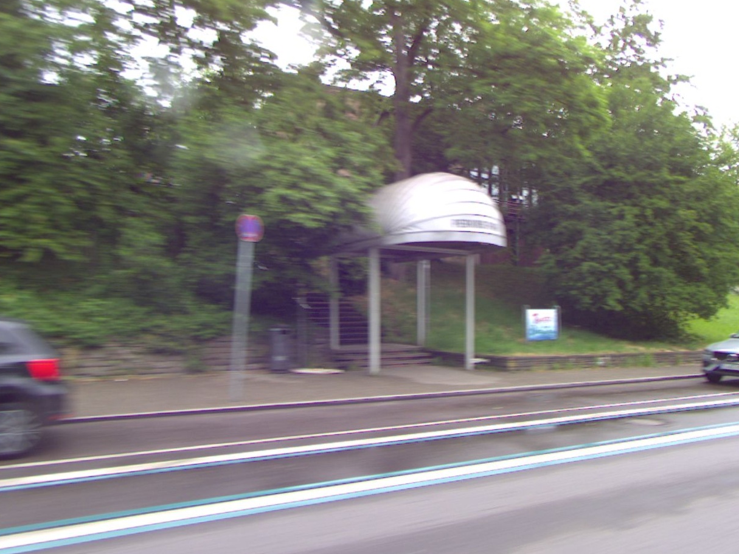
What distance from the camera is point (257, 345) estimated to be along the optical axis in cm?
1380

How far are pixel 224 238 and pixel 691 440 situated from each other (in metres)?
10.2

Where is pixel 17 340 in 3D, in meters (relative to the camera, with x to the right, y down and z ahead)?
(-3.78, 0.65, 6.26)

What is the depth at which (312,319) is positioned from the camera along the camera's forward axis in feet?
49.9

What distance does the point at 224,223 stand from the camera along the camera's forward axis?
13.4 m

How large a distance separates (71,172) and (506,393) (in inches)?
427

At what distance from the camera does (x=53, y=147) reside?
467 inches

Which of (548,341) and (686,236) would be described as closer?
(548,341)

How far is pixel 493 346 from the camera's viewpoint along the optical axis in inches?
608

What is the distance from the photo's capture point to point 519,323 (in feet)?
63.3

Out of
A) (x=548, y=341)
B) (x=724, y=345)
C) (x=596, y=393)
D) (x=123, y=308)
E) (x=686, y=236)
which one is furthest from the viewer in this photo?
(x=686, y=236)

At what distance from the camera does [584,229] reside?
1880 centimetres

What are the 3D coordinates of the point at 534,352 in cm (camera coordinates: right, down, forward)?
(420, 186, 1542)

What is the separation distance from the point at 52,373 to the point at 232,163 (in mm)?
6995

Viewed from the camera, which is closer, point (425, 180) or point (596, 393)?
point (596, 393)

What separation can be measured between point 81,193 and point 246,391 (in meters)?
5.70

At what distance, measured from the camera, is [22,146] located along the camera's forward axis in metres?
12.3

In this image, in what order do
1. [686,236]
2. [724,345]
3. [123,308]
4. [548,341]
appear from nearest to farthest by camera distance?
1. [123,308]
2. [724,345]
3. [548,341]
4. [686,236]

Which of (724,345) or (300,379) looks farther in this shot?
(724,345)

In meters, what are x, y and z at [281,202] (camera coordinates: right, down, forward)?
(-1.77, -1.42, 12.05)

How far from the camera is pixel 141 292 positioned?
13.4 metres

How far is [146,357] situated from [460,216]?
7.16m

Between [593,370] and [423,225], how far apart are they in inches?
232
